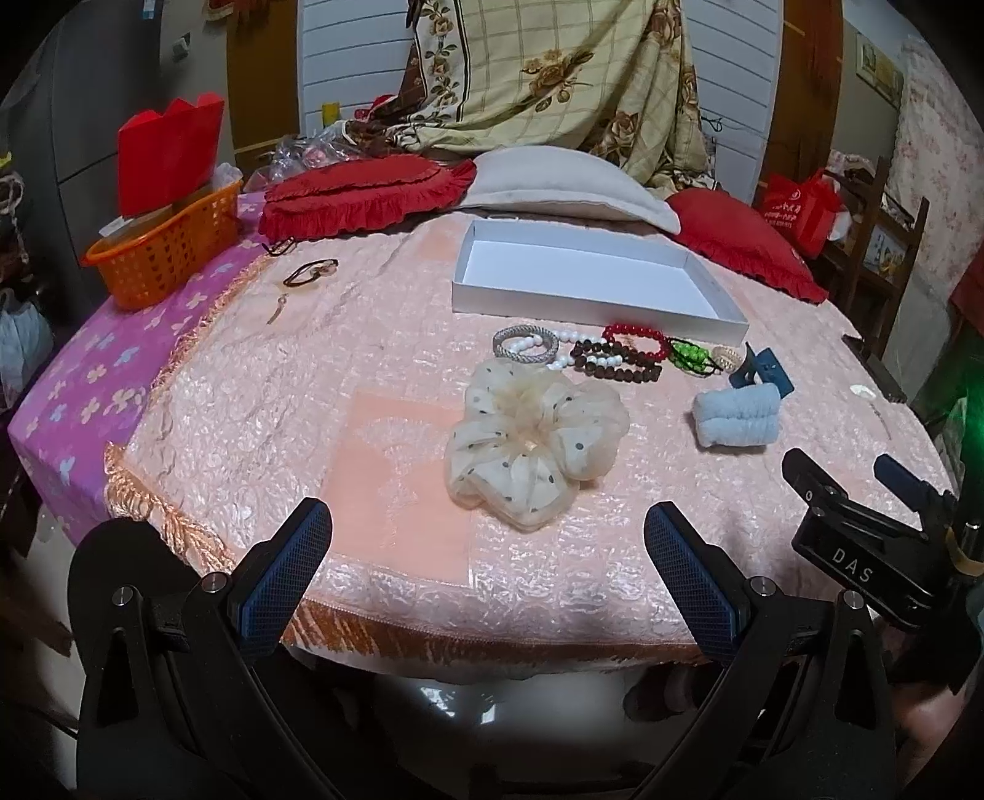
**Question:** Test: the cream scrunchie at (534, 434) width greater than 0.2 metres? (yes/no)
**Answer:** No.

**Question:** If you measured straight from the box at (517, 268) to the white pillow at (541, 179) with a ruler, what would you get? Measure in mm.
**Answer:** Roughly 245 millimetres.

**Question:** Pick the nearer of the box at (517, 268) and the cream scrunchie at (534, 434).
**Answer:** The cream scrunchie, I think.

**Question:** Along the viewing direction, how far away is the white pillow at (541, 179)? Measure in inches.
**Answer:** I'd estimate 22.0 inches.

